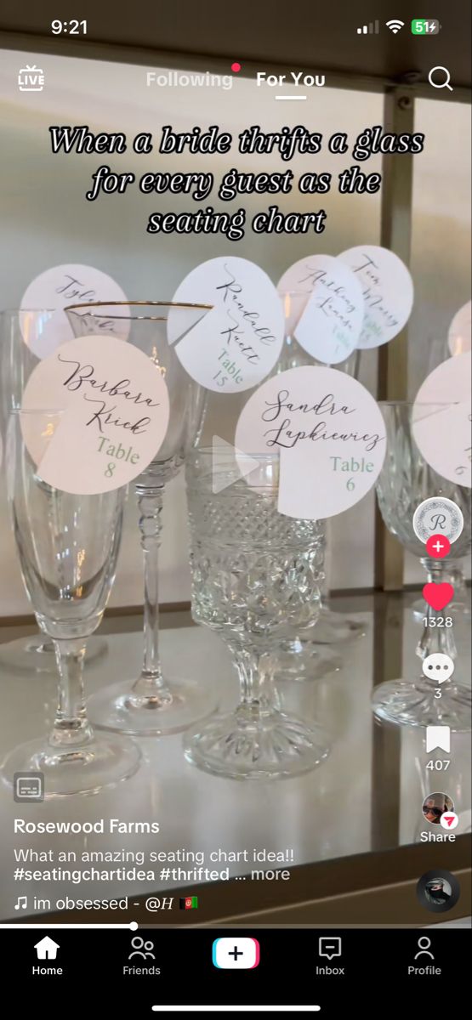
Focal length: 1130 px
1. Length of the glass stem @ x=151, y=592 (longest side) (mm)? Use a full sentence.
The longest visible dimension of the glass stem @ x=151, y=592 is 114 mm.
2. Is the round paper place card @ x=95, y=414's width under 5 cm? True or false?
false
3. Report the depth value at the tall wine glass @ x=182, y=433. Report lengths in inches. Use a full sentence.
From the lens, the tall wine glass @ x=182, y=433 is about 24.1 in away.
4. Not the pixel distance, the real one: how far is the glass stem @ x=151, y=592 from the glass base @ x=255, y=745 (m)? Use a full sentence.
The Euclidean distance from the glass stem @ x=151, y=592 to the glass base @ x=255, y=745 measures 0.111 m.
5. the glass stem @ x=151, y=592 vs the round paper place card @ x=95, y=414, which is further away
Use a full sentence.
Between the glass stem @ x=151, y=592 and the round paper place card @ x=95, y=414, the one lying at greater depth is the glass stem.
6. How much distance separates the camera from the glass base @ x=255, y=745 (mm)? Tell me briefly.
The depth of the glass base @ x=255, y=745 is 552 mm.
